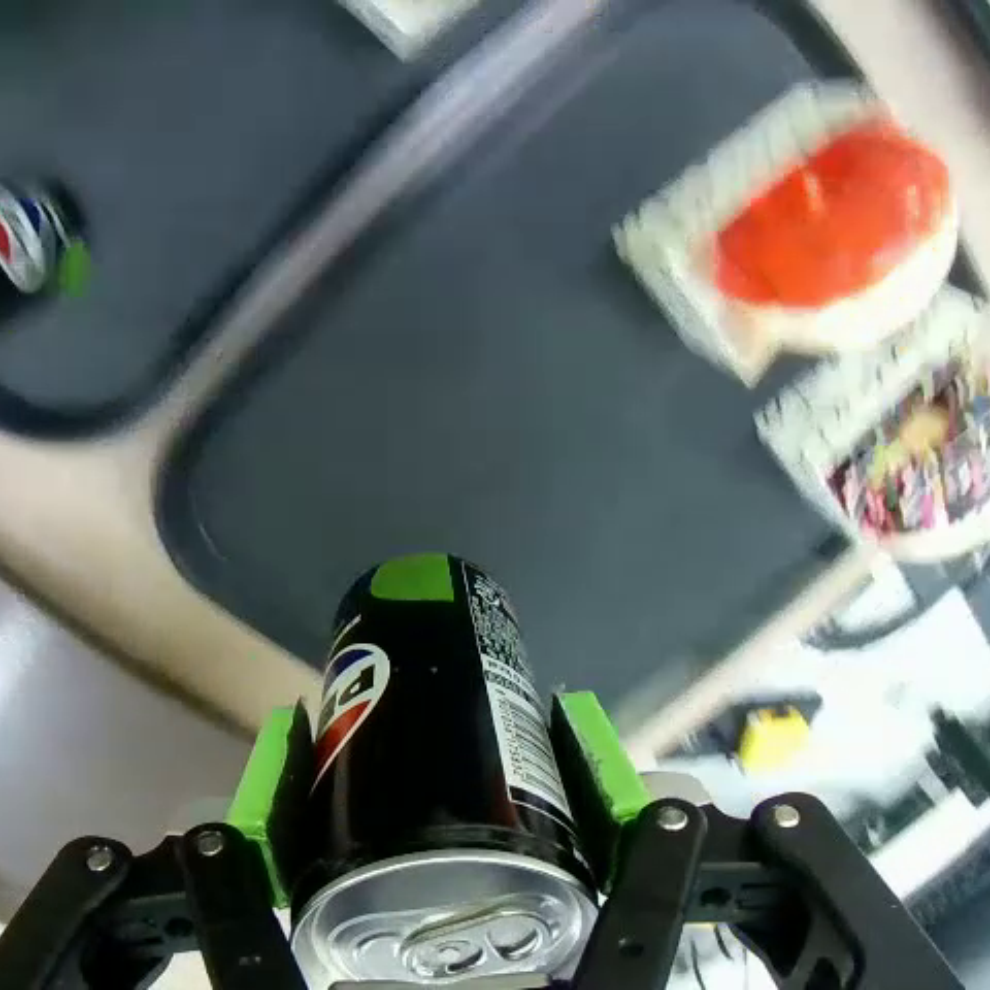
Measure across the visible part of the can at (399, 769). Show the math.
Physical size ≈ 4.1 cm
Opposite edges: (313, 774), (556, 761)
Size in the image = √((556 − 313)² + (774 − 761)²) = 243 px
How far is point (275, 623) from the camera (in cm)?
32.0
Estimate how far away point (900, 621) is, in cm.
57.3
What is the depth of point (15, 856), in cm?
39.0
